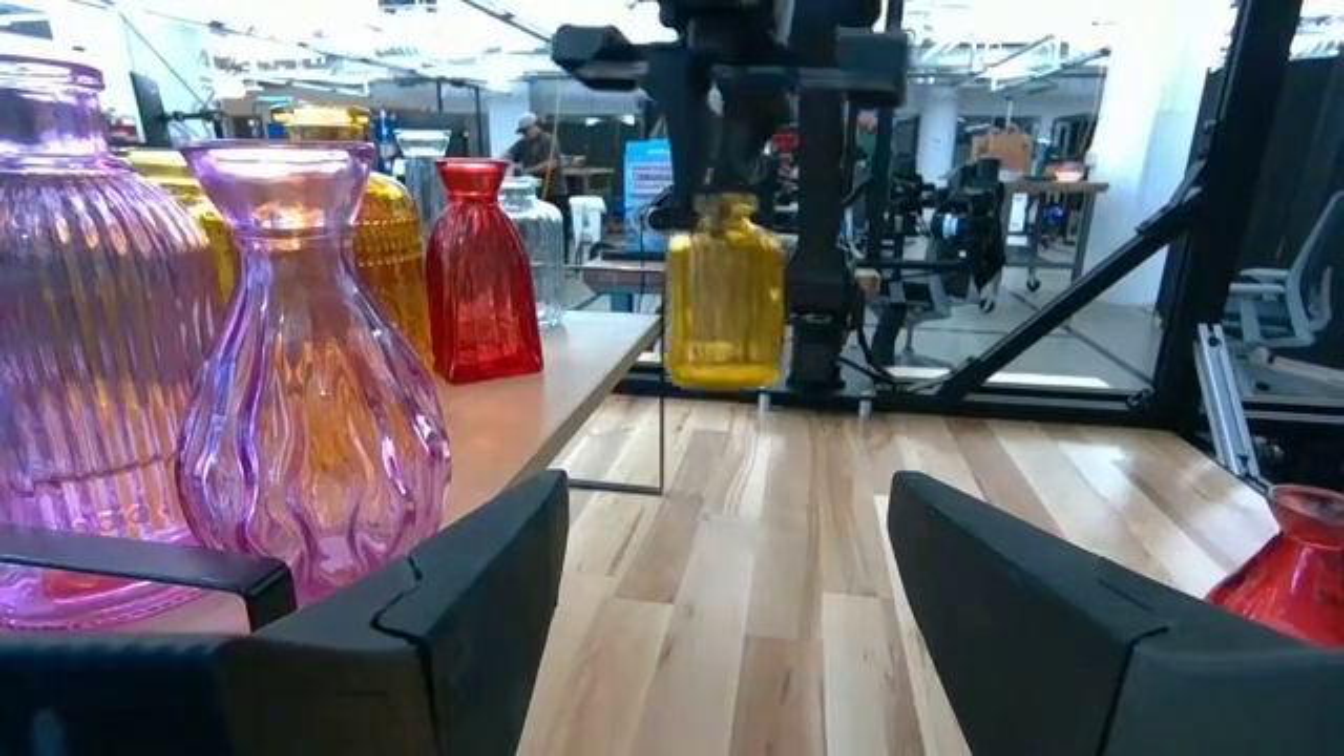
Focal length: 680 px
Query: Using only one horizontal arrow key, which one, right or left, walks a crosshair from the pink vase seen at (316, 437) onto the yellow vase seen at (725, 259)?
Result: right
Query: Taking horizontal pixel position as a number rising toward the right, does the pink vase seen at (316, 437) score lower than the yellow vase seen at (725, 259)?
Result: yes
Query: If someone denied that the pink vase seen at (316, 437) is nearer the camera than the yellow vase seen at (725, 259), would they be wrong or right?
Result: wrong
